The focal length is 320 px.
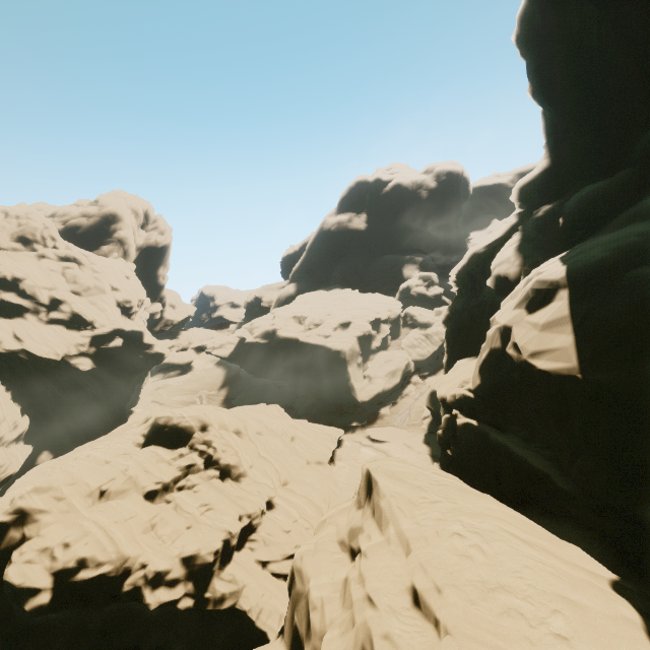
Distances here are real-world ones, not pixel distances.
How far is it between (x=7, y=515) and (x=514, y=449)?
2328 cm

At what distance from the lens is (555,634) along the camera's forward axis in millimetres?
6984

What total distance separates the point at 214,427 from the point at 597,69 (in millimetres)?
32088

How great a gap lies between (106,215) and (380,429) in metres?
73.9

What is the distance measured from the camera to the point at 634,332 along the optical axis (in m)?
11.4

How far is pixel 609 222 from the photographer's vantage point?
59.1ft

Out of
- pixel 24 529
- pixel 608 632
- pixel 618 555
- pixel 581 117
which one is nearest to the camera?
pixel 608 632

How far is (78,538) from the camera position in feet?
48.4

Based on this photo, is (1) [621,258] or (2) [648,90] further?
(2) [648,90]

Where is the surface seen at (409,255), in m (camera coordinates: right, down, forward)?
(19.78, -16.23, 75.81)

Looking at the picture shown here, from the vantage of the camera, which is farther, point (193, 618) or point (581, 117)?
point (581, 117)

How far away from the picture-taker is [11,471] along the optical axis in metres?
36.2

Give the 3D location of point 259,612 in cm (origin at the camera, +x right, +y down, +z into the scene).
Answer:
(-320, 1408, 1589)

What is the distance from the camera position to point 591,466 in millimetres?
11859

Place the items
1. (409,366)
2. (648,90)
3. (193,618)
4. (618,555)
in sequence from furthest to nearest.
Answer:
(409,366)
(648,90)
(193,618)
(618,555)

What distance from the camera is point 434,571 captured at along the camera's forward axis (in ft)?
27.7

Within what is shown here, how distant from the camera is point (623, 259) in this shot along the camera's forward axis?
521 inches

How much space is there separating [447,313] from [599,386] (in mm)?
21631

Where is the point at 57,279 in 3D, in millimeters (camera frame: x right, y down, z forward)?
(-42253, -7136, 51312)

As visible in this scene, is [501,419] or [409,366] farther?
[409,366]

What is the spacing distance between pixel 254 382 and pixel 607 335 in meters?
70.4

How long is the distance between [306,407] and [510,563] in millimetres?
45010

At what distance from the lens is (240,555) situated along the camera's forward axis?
17734 millimetres
